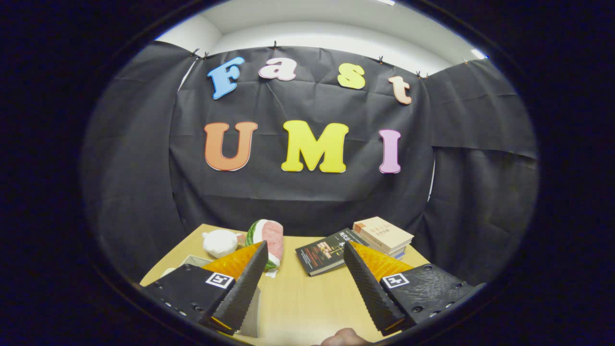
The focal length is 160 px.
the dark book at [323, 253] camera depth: 0.517 meters.
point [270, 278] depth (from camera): 0.409 meters.
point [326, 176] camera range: 0.839 meters.
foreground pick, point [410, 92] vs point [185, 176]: Point [185, 176].
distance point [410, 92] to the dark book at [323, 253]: 1.350 meters.
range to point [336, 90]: 0.799 meters.
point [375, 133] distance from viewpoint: 0.858 meters.
